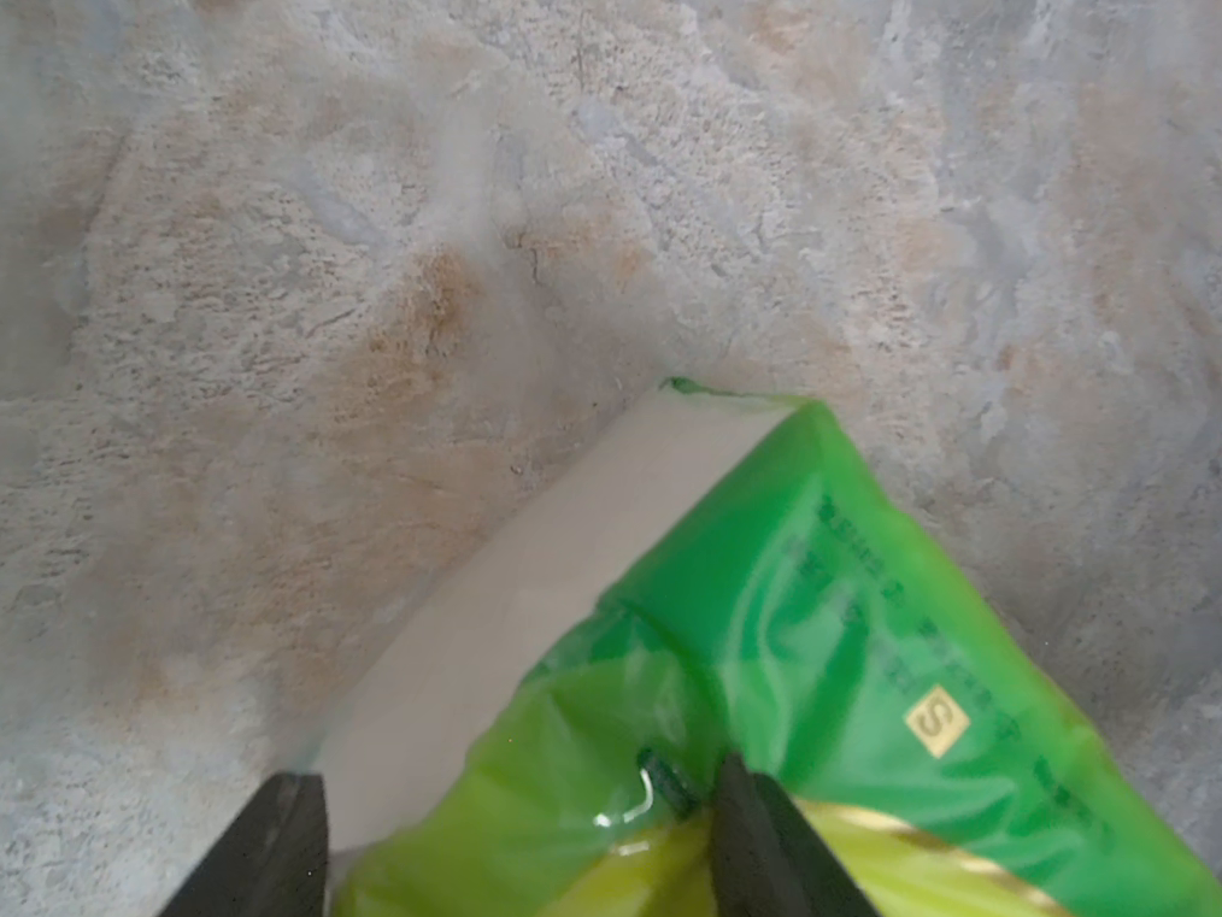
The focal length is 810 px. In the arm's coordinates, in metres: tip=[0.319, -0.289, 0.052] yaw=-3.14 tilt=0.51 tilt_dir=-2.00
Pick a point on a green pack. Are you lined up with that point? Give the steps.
Green pack: at (793, 636)
Going straight down, the gripper lands at: (526, 801)
Offset right in the picture ≈ 0.026 m
Offset up in the picture ≈ 0.020 m
Picture right, in the arm's axes = (cos(yaw), sin(yaw)) = (cos(-3.14), sin(-3.14)) = (-1.000, -0.002)
Picture up, in the arm's axes = (-sin(yaw), cos(yaw)) = (0.002, -1.000)
Move = offset right × picture right + offset up × picture up = 0.026 × (-1.000, -0.002) + 0.020 × (0.002, -1.000) = (-0.026, -0.020) m
Goal = tip + move = (0.319, -0.289) + (-0.026, -0.020) = (0.293, -0.309) m
Distance to move = √((-0.026)² + (-0.020)²) = 0.033 m
Lined up (within 0.02 m)? 0.033 ≥ 0.02, so no
